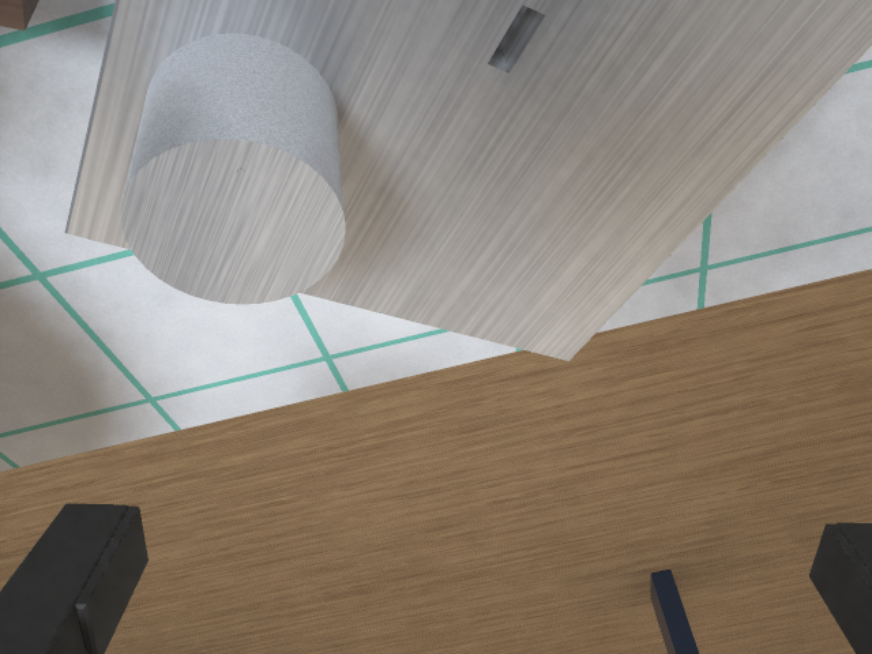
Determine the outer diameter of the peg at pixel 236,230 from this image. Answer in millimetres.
29mm
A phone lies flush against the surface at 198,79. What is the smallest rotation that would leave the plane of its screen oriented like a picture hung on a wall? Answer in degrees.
0 deg
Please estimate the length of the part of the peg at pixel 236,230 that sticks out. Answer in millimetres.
26mm
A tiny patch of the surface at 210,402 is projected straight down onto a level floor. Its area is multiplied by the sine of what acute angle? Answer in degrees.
90 deg
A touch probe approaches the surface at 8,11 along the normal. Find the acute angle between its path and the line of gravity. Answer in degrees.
0 deg
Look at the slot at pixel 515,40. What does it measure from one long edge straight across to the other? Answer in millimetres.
4mm
